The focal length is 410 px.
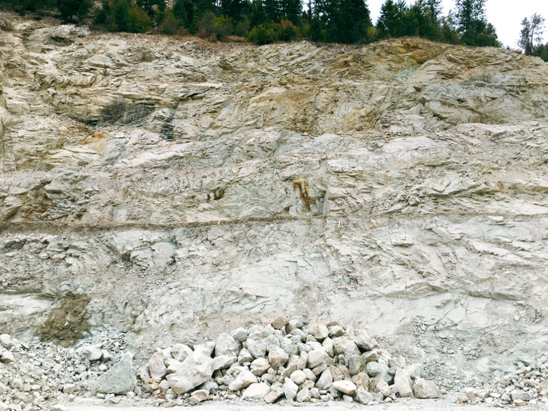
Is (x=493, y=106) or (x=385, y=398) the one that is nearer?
(x=385, y=398)

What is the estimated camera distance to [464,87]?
17.2 metres

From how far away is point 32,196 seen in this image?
14078mm

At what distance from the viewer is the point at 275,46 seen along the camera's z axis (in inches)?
824

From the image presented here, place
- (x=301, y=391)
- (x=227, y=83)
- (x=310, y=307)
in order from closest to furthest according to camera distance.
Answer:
(x=301, y=391)
(x=310, y=307)
(x=227, y=83)

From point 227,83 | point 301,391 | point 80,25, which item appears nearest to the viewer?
point 301,391

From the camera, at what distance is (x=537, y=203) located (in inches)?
487

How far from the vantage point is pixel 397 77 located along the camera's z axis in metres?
19.0

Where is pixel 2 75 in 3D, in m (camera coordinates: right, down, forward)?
(-11.08, -5.31, 16.91)

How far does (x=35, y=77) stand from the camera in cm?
1744

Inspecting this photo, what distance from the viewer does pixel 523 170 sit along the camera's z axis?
44.0 feet

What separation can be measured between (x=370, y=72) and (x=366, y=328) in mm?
13537

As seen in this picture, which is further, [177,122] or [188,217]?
[177,122]

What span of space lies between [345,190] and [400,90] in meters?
6.62

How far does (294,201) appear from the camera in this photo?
45.0 ft

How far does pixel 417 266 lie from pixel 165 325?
6.36 m

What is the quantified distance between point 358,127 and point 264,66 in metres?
6.40

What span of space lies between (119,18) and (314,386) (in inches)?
900

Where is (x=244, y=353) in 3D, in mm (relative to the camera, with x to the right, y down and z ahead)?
(-579, 2885, 8062)

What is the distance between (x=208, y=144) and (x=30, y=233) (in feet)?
21.9

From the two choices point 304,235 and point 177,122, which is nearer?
point 304,235

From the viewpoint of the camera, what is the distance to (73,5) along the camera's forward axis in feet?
80.2

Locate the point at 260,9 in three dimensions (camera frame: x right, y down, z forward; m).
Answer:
(-0.86, -12.30, 26.00)
